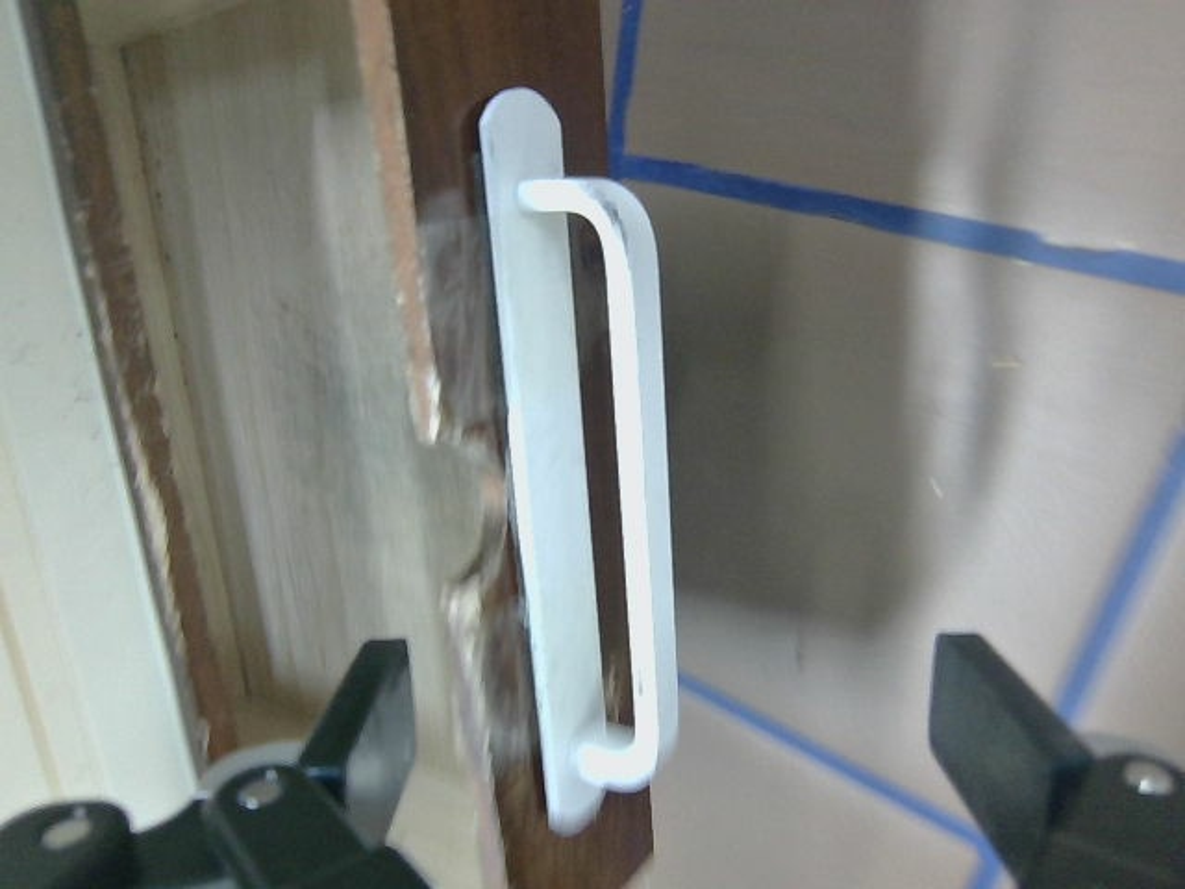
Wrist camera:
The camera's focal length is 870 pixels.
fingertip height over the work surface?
7.8 inches
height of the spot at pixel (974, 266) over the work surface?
0.0 inches
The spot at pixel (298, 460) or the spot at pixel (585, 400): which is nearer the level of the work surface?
the spot at pixel (298, 460)
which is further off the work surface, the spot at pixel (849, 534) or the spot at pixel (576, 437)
the spot at pixel (576, 437)
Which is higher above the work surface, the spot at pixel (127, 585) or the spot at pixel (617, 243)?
the spot at pixel (127, 585)
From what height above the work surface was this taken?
12.5 inches
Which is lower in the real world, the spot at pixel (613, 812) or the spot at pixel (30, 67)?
the spot at pixel (613, 812)
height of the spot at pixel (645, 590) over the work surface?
6.2 inches
